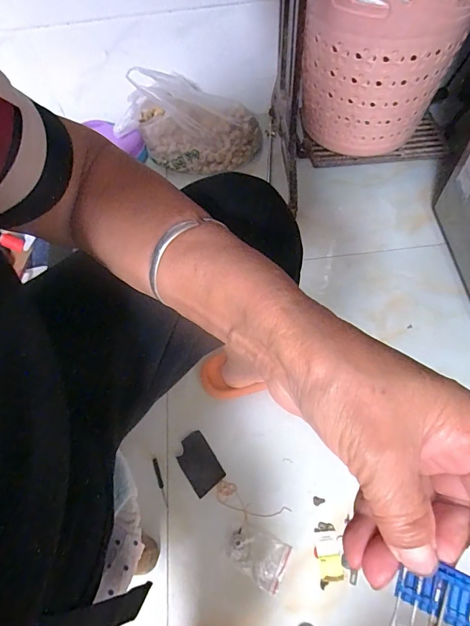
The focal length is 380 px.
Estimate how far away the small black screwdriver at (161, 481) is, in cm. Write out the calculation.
Edge pixels: (153, 457), (167, 506)
Actual span across the line of sight ≈ 8.0 cm
Span in the image = √((167 − 153)² + (506 − 457)²) = 51 px
Distance = focal length × actual span / span in the image = 380 × 8.0 / 51 = 59.6 cm
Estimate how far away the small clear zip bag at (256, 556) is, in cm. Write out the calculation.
Edge pixels: (229, 539), (284, 574)
Actual span across the line of sight ≈ 9.2 cm
Span in the image = √((284 − 229)² + (574 − 539)²) = 65 px
Distance = focal length × actual span / span in the image = 380 × 9.2 / 65 = 53.8 cm
